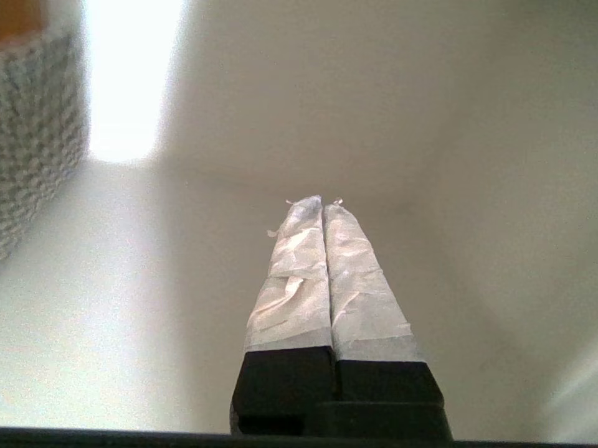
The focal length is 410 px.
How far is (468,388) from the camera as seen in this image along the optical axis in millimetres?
422

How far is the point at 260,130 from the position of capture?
21.96 inches

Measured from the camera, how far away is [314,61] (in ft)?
1.69

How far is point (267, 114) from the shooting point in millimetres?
554

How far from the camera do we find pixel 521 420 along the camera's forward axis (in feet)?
1.43
